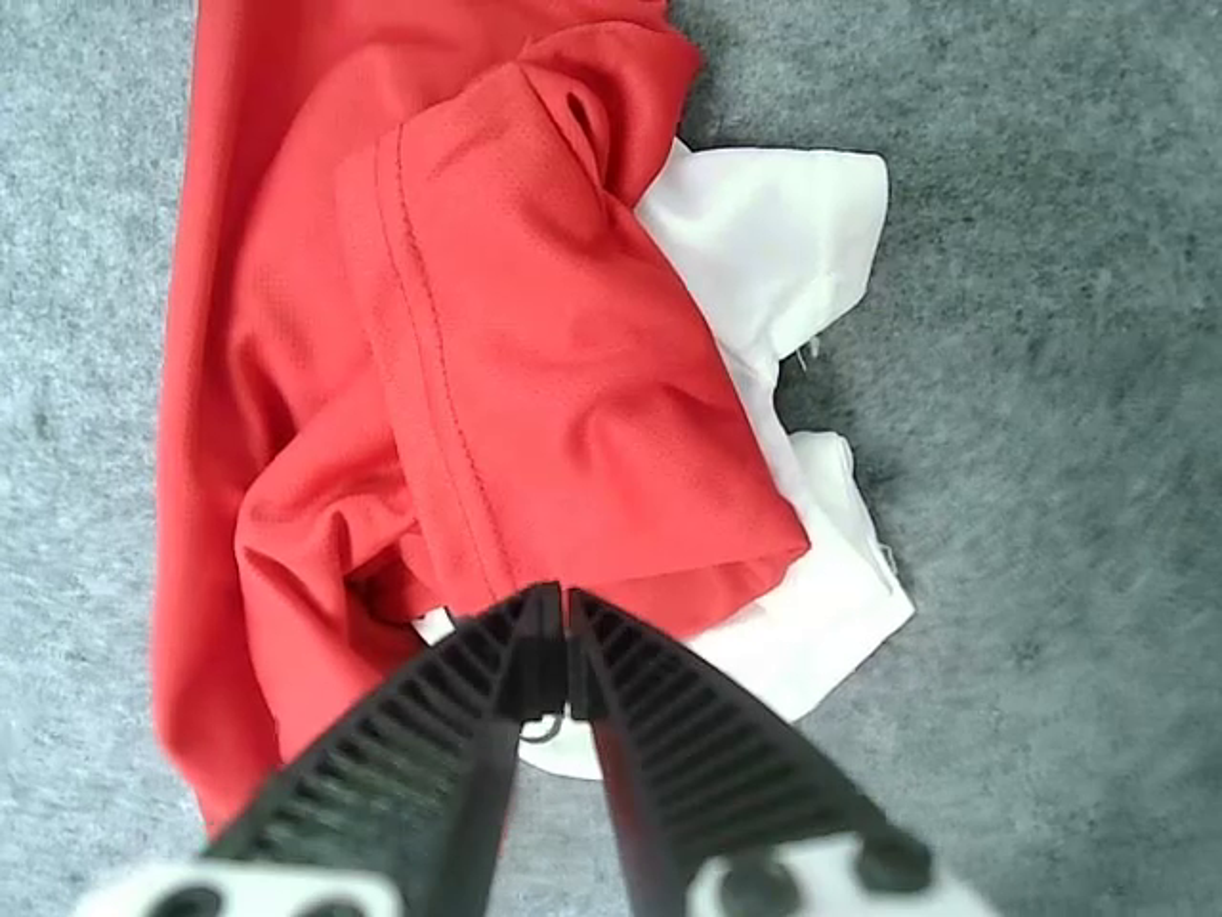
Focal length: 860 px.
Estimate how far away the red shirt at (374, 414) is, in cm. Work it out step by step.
Real span ≈ 13.2 cm
Edges: (163, 414), (743, 414)
Span in pixels = 743 − 163 = 580 px
Distance = focal length × real span / span in pixels = 860 × 13.2 / 580 = 19.6 cm
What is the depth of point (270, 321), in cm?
20.4
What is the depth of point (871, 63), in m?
0.23
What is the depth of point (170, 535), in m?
0.20
